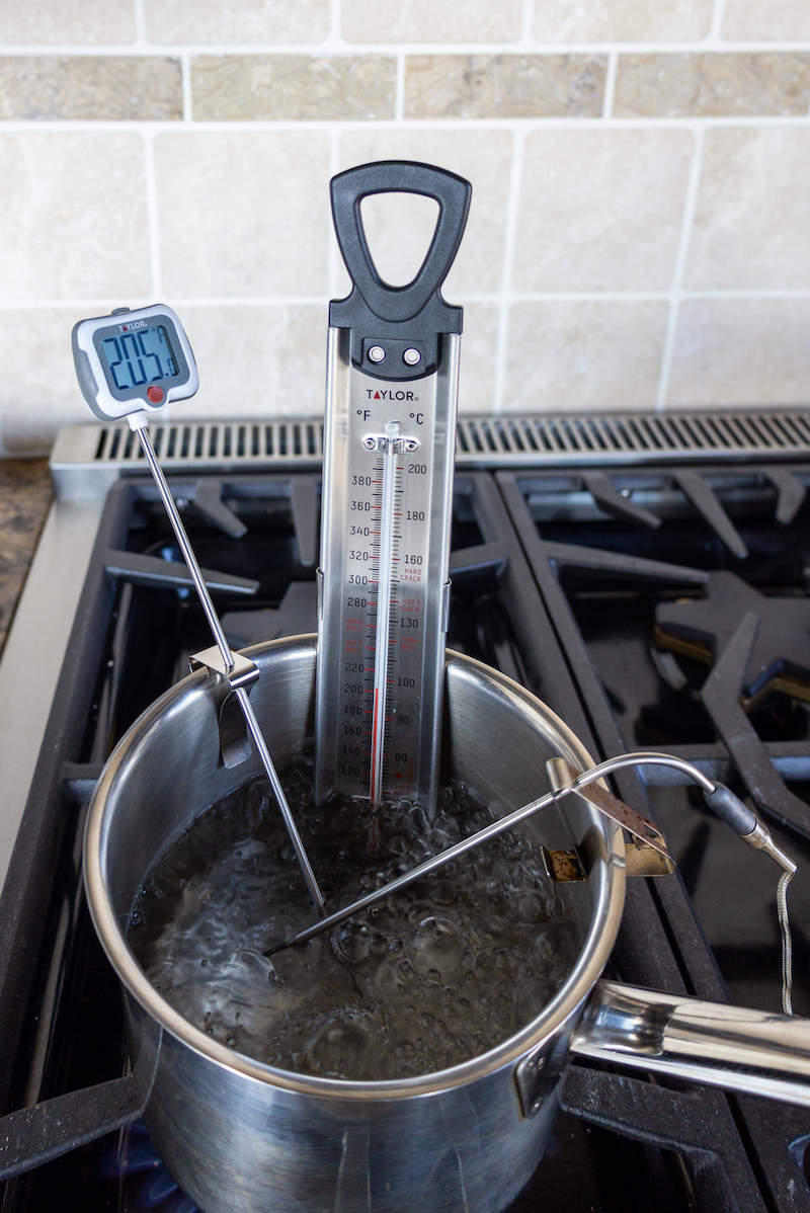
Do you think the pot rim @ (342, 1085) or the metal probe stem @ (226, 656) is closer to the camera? The pot rim.
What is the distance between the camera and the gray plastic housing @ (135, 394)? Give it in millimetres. About 474 mm.
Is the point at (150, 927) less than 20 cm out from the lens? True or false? False.
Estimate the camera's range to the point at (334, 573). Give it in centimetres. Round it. About 52 cm.
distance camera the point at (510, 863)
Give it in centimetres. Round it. About 51 cm.
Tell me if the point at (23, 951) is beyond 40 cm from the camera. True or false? True.
